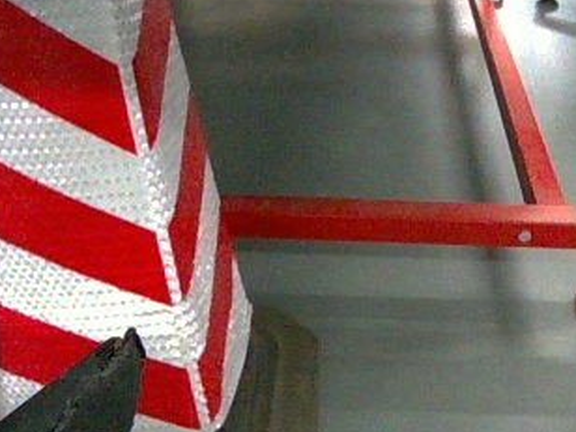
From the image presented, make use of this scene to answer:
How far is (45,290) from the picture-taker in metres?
0.594

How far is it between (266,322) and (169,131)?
0.367m

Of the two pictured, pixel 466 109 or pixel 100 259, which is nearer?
pixel 100 259

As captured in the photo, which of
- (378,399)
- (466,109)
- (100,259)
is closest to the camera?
(100,259)

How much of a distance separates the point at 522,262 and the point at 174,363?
22.30 inches

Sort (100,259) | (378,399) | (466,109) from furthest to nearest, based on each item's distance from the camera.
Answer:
(466,109), (378,399), (100,259)

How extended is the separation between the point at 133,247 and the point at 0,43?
0.169m

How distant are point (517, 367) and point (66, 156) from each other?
0.565m

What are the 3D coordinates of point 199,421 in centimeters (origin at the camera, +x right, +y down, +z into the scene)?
(-7.4, 17.4, 64.9)

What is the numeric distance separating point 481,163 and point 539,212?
0.367 metres

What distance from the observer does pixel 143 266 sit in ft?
1.901

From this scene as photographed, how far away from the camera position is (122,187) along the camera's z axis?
0.550m

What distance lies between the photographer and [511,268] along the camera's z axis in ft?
3.267

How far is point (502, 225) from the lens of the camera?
2.775 ft

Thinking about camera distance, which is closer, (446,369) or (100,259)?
(100,259)

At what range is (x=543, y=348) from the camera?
870mm

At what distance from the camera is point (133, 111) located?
0.525 m

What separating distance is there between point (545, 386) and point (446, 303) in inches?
6.63

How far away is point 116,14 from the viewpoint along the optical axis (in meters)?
0.500

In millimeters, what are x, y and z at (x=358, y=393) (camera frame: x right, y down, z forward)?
(79, 196, 829)

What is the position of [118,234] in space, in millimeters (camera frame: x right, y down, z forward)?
(-123, 13, 567)

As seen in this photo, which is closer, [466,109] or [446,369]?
[446,369]

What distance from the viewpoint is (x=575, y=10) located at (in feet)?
6.176
